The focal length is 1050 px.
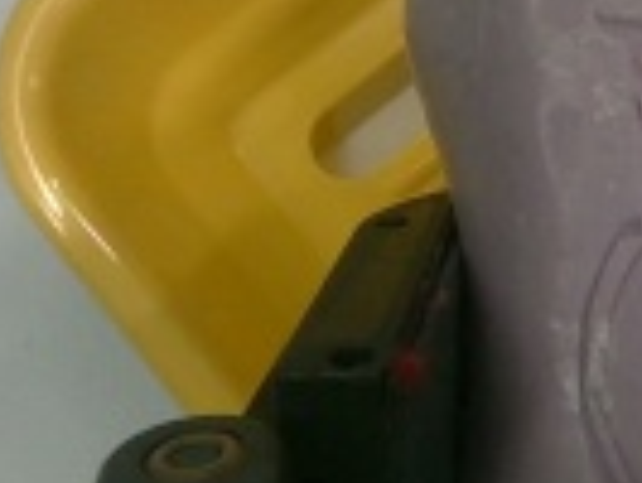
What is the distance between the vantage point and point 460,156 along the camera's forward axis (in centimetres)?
7.4

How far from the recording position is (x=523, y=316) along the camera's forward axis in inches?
2.80

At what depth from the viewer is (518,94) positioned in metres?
0.069

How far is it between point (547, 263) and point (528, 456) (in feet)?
0.045

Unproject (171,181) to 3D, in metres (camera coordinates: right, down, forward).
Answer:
(-0.017, -0.007, 0.136)

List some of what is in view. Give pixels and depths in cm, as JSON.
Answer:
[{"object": "yellow soap dish", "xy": [166, 79], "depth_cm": 13.7}]

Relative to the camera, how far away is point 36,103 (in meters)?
0.122

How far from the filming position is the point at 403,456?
0.071m

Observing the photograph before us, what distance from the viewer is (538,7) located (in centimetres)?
6.8

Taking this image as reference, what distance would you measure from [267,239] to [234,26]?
2.7 cm

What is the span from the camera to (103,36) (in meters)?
0.126

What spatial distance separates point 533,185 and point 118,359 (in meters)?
0.101

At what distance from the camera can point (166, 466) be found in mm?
73

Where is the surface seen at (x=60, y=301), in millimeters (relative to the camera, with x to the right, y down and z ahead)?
(-35, 9, 161)
